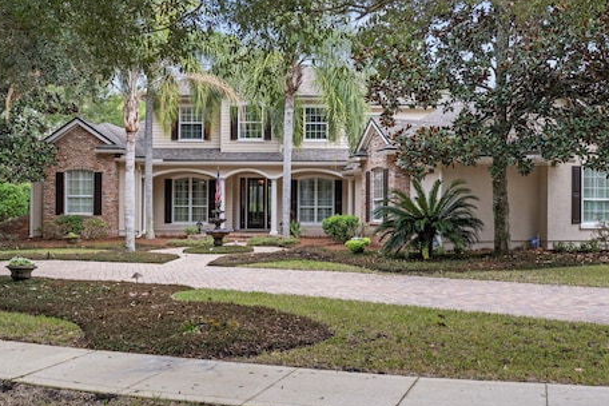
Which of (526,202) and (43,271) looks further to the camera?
(526,202)

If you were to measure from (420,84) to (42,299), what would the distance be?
8869 mm

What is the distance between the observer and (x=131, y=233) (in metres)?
18.9

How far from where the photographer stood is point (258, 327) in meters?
7.22

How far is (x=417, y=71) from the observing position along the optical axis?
13.7 m

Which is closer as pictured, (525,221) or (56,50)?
(56,50)

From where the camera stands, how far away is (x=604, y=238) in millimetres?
16734

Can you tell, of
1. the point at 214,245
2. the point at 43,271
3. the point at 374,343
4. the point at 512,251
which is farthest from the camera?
the point at 214,245

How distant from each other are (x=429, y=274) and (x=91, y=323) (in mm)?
7723

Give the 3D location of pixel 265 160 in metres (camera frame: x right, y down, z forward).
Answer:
(-1.51, -1.64, 24.15)

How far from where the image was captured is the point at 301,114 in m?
23.3

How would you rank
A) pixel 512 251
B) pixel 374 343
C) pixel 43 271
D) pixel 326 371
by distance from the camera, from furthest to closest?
pixel 512 251, pixel 43 271, pixel 374 343, pixel 326 371

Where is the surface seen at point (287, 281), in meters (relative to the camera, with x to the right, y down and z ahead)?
(-0.31, 1.51, 12.07)

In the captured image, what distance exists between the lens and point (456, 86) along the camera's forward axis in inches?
549

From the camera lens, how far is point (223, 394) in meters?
4.93

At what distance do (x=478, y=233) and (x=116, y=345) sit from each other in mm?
13570

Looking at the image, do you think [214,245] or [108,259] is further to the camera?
[214,245]

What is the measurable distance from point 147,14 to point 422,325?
16.0 feet

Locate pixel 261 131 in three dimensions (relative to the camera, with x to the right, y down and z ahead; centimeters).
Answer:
(-174, -291, 2518)

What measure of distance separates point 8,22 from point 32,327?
4459 millimetres

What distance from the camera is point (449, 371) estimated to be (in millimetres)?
5522

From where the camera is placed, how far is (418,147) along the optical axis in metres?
14.2

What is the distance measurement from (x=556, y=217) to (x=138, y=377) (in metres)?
15.1
